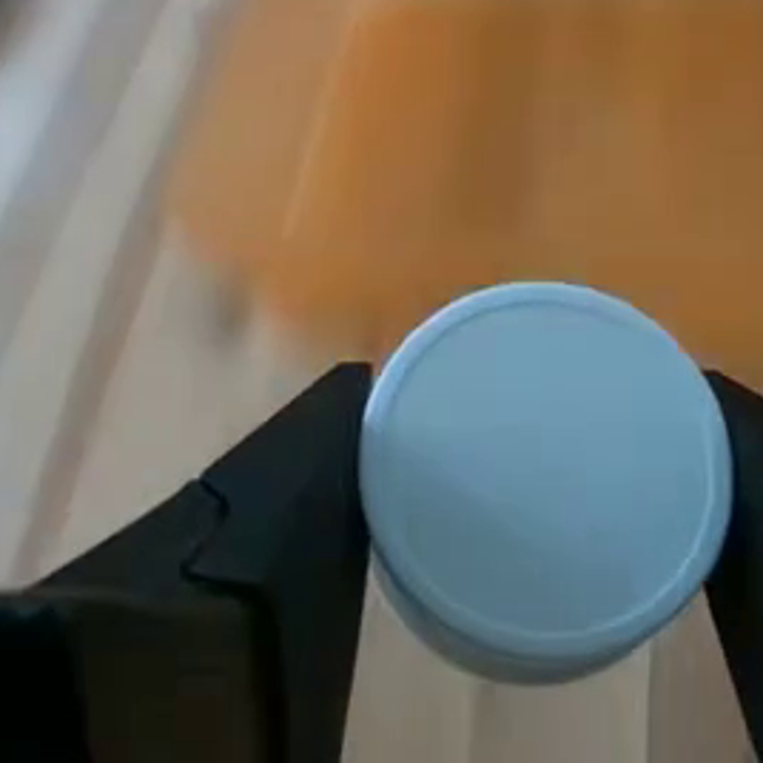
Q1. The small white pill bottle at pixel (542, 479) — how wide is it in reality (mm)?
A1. 36

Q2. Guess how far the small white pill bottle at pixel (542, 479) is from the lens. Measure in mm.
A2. 89

